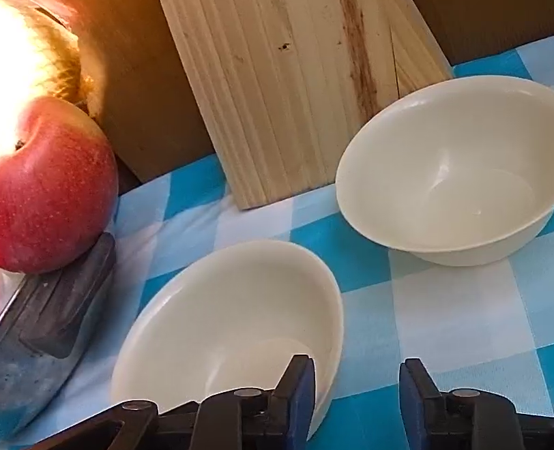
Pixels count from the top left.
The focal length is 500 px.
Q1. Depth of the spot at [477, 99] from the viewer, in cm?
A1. In camera coordinates, the spot at [477, 99] has a depth of 24.1 centimeters.

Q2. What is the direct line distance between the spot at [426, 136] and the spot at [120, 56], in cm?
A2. distance from the spot at [426, 136] to the spot at [120, 56] is roughly 22.7 centimeters

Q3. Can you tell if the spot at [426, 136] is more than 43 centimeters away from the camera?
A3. no

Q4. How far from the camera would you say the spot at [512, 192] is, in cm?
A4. The spot at [512, 192] appears at a camera distance of 23.0 centimeters.

